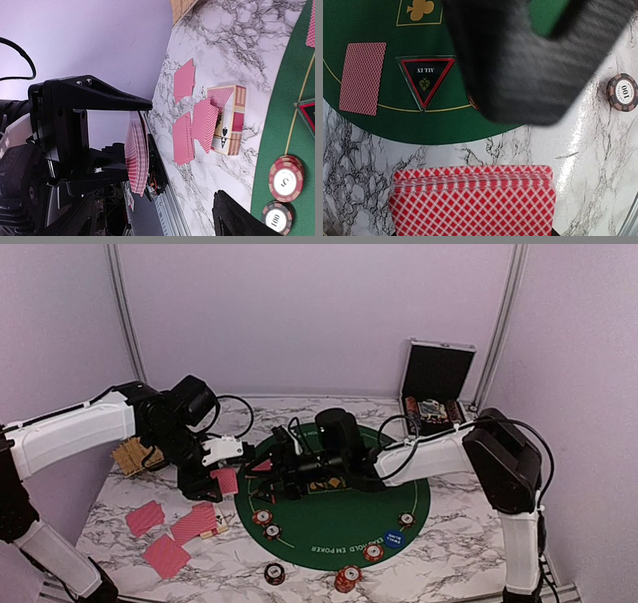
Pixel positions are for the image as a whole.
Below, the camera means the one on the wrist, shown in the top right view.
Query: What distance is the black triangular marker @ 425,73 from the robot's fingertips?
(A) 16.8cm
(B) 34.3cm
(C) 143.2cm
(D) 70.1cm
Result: A
